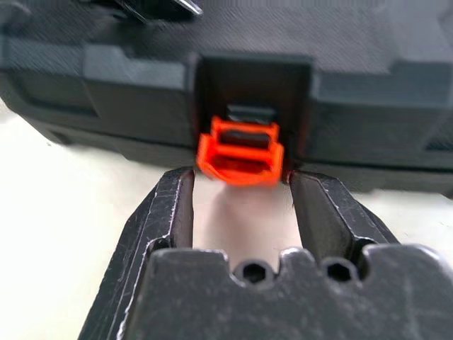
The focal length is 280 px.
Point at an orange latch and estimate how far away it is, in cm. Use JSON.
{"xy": [243, 164], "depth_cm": 10.1}
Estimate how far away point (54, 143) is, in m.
0.148
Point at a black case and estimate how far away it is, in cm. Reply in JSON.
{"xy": [352, 74], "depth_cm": 7.9}
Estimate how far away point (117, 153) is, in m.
0.141
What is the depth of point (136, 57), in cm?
8.7
